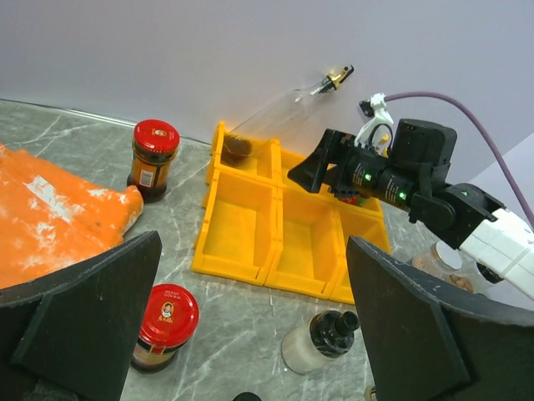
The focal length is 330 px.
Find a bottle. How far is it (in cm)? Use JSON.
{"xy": [314, 344], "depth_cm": 43.2}
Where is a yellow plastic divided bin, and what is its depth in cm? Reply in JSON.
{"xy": [238, 244], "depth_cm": 58.4}
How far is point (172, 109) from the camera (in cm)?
66.4
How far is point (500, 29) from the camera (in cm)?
59.4
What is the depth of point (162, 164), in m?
0.50
